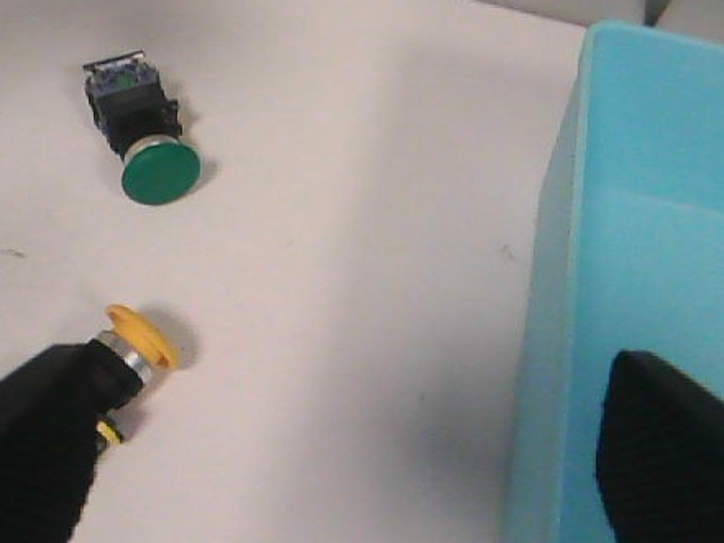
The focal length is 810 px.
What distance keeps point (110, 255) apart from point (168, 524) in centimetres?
13.0

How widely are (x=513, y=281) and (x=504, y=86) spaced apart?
13.2 centimetres

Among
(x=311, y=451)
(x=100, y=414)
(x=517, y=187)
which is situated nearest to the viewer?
(x=100, y=414)

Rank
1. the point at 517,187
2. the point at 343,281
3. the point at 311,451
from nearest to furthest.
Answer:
1. the point at 311,451
2. the point at 343,281
3. the point at 517,187

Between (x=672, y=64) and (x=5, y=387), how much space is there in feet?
1.087

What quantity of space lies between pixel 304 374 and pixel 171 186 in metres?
0.116

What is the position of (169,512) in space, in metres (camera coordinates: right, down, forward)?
(-0.077, 0.096, 0.334)

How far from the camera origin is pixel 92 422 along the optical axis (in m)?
0.116

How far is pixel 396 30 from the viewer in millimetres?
485

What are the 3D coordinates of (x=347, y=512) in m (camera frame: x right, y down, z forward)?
(-0.006, 0.098, 0.340)

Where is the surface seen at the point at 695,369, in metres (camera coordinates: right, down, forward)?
(0.154, 0.045, 0.383)

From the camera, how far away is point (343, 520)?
0.339 metres

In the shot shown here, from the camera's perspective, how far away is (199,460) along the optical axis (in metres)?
0.345

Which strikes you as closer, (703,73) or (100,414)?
(100,414)

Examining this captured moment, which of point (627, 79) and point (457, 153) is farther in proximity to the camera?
point (457, 153)

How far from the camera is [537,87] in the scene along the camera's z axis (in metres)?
0.471

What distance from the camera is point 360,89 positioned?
18.04 inches

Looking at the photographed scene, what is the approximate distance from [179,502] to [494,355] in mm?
154

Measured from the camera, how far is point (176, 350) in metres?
0.368

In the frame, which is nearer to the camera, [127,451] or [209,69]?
[127,451]

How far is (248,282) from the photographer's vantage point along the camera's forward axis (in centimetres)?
38.9

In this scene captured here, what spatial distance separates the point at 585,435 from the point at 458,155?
163mm

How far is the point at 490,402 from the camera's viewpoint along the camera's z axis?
0.370 meters
